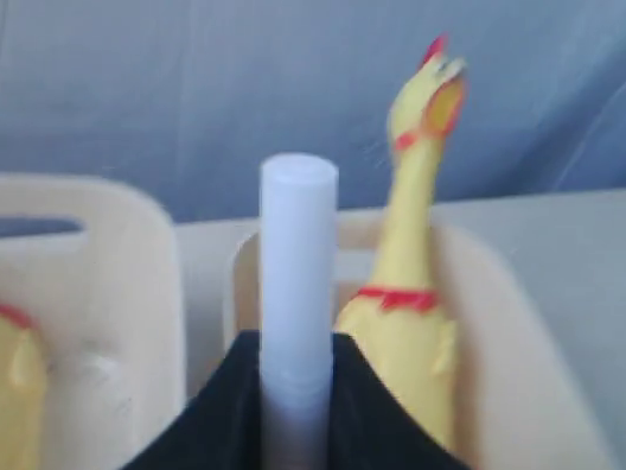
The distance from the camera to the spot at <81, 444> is 37.3cm.
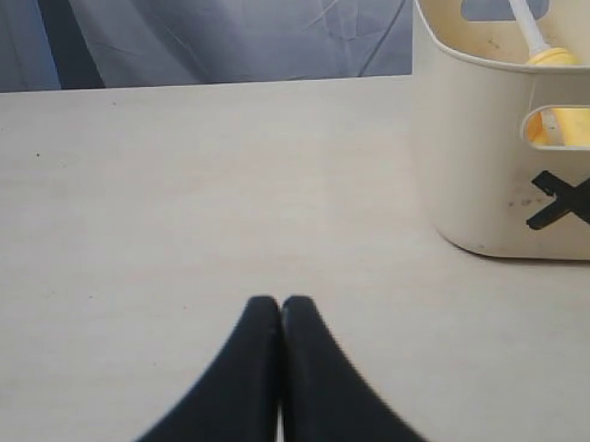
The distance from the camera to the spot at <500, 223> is 38.1cm.
